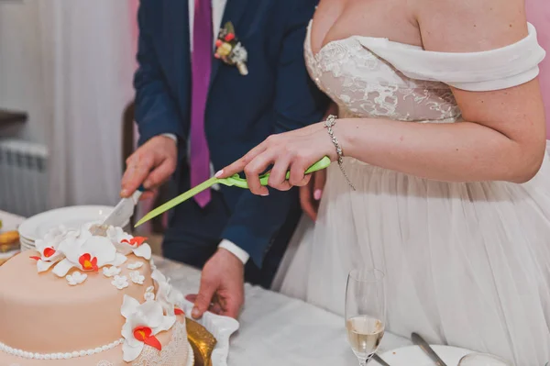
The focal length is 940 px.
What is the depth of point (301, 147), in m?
1.317
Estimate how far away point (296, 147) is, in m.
1.317
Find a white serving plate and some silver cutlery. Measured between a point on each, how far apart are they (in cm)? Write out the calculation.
White serving plate: pixel (62, 218), depth ≈ 160.4 cm
Silver cutlery: pixel (120, 212), depth ≈ 151.4 cm
Difference in the image plane ≈ 11.4 cm
Depth difference = 160.4 − 151.4 = 9.0 cm
Straight-line distance = √(difference in the image plane² + depth difference²) = √(11.4² + 9.0²) = 14.5 cm
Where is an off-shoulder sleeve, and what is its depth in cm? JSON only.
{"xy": [465, 62], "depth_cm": 126.6}
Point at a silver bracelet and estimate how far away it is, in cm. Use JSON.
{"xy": [337, 146], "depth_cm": 133.5}
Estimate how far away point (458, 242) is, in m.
1.408
